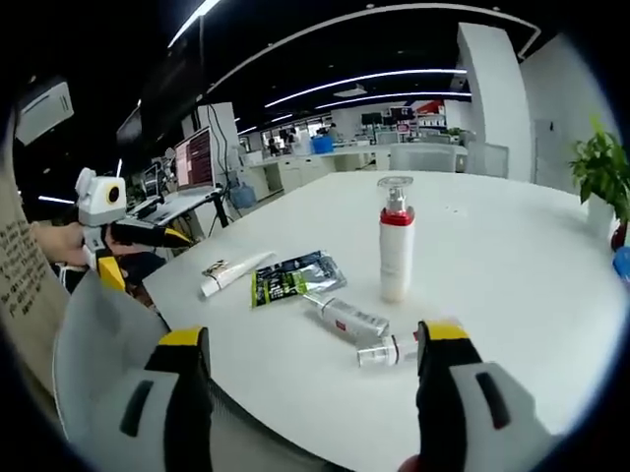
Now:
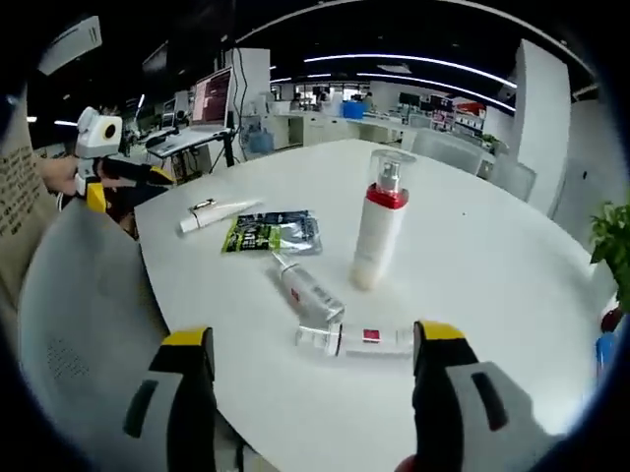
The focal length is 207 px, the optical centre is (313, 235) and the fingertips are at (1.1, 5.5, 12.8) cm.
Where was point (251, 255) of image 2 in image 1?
[282, 303]
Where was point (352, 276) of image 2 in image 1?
[383, 295]
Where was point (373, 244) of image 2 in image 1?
[395, 261]
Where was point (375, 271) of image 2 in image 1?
[402, 284]
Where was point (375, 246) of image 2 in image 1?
[397, 262]
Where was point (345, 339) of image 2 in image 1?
[400, 347]
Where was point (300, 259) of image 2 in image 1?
[332, 293]
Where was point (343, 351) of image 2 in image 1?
[401, 357]
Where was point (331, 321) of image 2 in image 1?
[381, 336]
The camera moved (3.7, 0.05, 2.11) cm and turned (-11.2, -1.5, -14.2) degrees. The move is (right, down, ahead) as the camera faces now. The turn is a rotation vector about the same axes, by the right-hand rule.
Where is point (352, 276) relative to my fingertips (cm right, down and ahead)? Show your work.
Same point in image 1: (383, 295)
Lens distortion: too large to triangulate
Estimated depth ≈ 26.2 cm
Right of the camera ≈ 5.1 cm
Down from the camera ≈ 5.4 cm
From the fingertips = (right, down, depth) - fingertips = (5.1, 5.4, 26.2) - (1.1, 5.5, 12.8) = (4.0, -0.1, 13.4) cm
Between the fingers? no
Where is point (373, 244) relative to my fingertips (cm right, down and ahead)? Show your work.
Same point in image 1: (395, 261)
Lens distortion: too large to triangulate
Estimated depth ≈ 21.2 cm
Right of the camera ≈ 6.4 cm
Down from the camera ≈ 1.0 cm
From the fingertips = (right, down, depth) - fingertips = (6.4, 1.0, 21.2) - (1.1, 5.5, 12.8) = (5.3, -4.5, 8.4) cm
Between the fingers? no
